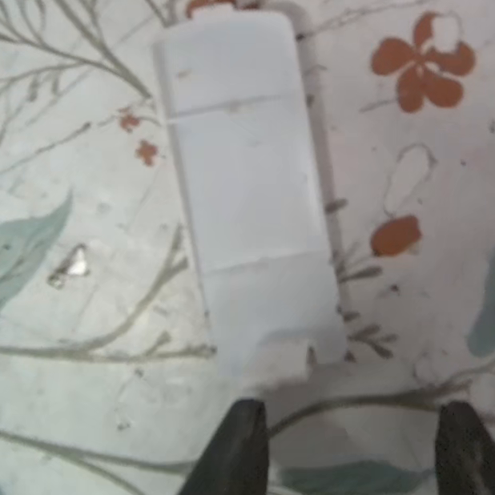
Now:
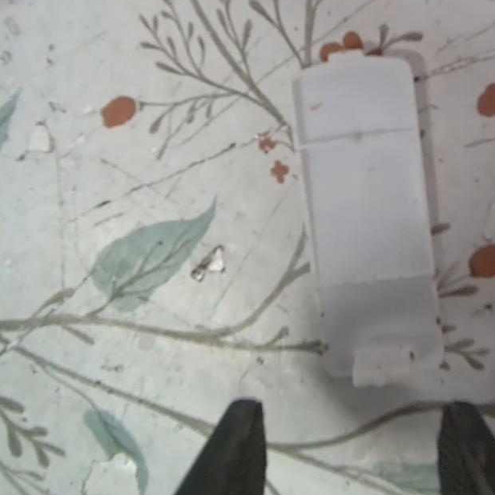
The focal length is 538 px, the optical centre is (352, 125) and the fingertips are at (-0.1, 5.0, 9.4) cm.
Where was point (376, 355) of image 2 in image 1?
[272, 353]
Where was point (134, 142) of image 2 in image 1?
out of view
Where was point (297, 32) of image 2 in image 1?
out of view
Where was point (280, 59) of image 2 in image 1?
[138, 19]
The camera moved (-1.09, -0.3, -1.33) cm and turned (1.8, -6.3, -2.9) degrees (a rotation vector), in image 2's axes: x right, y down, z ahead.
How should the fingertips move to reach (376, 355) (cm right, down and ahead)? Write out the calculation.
Same point in image 1: (272, 353)
Lens distortion: small
Without the rotation = (272, 353) rotated by (-1.8, 6.3, 2.9) degrees = (319, 368)
Disparity in x = 319 - 376 = -57 px
Pixels from centre = 319 - 352 = -33 px
Depth = (focal length * move right - pixels from centre * move ahead) / disparity = (538 * (-1.09) - (-33) * (-1.33)) / (-57) = (-586.42 - 43.89) / (-57) = -630.31 / (-57) = 11.1 cm
Right of the camera ≈ 0.5 cm
Down from the camera ≈ 4.4 cm
Offset = (right, down, depth) - fingertips = (0.5, 4.4, 11.1) - (-0.1, 5.0, 9.4) = (0.6, -0.6, 1.7) cm
Is that point where the fingertips would close? no
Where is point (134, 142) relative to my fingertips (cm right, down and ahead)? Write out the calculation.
Same point in image 1: out of view, so can't triangulate
Depth by eye ≈ 11.4 cm
Right of the camera = (x - centre x) * depth / focal length = (134 - 352) * 11.4 / 538 = -4.6 cm
Down from the camera = (y - centre y) * depth / focal length = (142 - 125) * 11.4 / 538 = 0.4 cm
Offset = (right, down, depth) - fingertips = (-4.6, 0.4, 11.4) - (-0.1, 5.0, 9.4) = (-4.5, -4.6, 2.0) cm
Is that point where the fingertips would close? no
